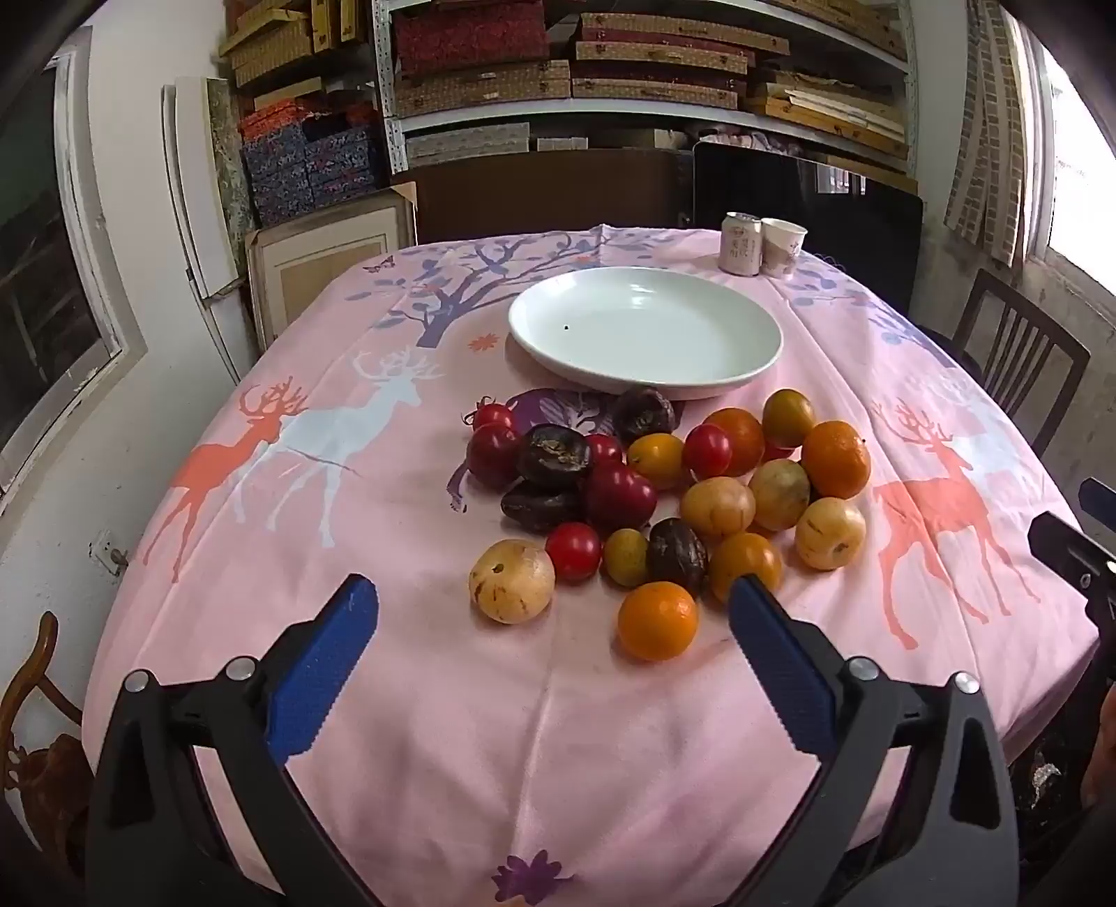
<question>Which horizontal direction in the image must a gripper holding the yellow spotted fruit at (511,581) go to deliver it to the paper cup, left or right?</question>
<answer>Right</answer>
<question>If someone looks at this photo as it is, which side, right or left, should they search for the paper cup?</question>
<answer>Right</answer>
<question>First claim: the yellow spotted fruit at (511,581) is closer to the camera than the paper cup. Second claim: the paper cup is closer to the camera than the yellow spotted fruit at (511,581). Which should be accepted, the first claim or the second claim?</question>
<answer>The first claim</answer>
